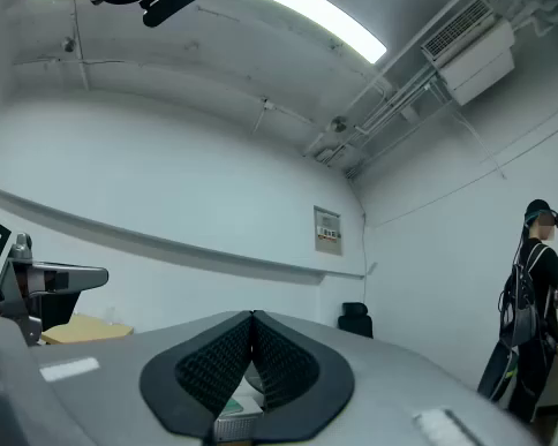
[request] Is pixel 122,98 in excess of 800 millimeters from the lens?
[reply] Yes.
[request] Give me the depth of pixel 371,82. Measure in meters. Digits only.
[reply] 1.304
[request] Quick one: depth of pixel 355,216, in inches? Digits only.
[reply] 91.9
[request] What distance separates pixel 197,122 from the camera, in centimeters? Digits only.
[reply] 162.0
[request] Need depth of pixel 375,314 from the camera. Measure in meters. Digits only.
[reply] 1.836
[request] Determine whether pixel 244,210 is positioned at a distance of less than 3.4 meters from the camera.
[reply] Yes.
